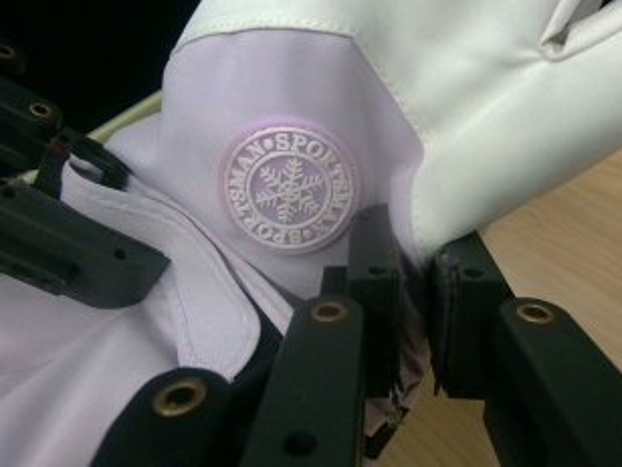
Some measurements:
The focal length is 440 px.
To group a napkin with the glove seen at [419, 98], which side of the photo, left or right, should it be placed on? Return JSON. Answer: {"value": "right"}
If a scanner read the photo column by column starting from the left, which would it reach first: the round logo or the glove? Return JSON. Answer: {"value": "the round logo"}
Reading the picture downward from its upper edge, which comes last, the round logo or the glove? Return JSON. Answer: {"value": "the round logo"}
